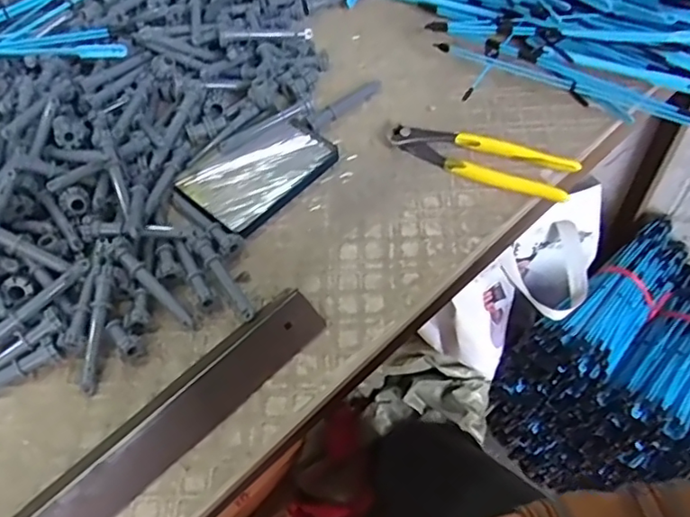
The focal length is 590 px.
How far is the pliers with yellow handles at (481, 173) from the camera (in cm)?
53.0
